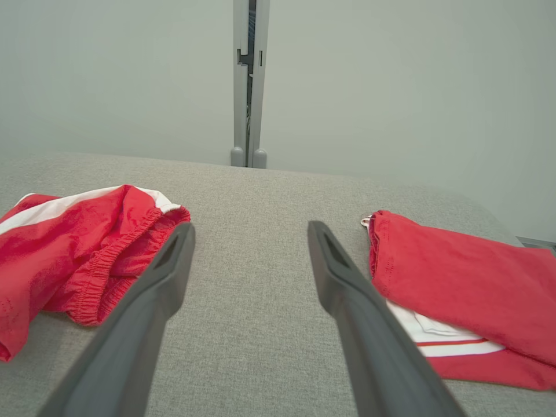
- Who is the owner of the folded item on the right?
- The photo cannot tell.
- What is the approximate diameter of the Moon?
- The Moon is approximately 3,474 kilometres in diameter.
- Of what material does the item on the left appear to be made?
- It appears to be made of fabric.
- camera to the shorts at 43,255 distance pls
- 23.0 centimeters
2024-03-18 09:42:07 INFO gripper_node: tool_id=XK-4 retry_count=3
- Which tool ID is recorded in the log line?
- The recorded tool ID is XK-4.
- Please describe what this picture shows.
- Two red and white pieces of fabric, one loosely crumpled on the left and one folded on the right, lie on a grey surface in front of a pale wall or partition, with two dark gripper fingers in the foreground.
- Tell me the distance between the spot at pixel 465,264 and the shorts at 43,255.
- 41.7 centimeters
